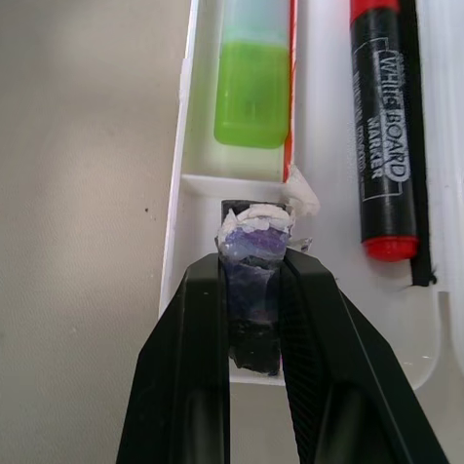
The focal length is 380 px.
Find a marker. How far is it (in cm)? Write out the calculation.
Position in the image: (385, 185)
Edge pixels: (355, 130), (405, 126)
Apparent size = √((405 - 355)² + (130 - 126)²) = 50 px
Actual size ≈ 1.7 cm
Depth = focal length · actual size / apparent size = 380 · 1.7 / 50 = 12.9 cm
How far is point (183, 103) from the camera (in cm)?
14.6
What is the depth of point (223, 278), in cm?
8.4
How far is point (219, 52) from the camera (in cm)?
15.4
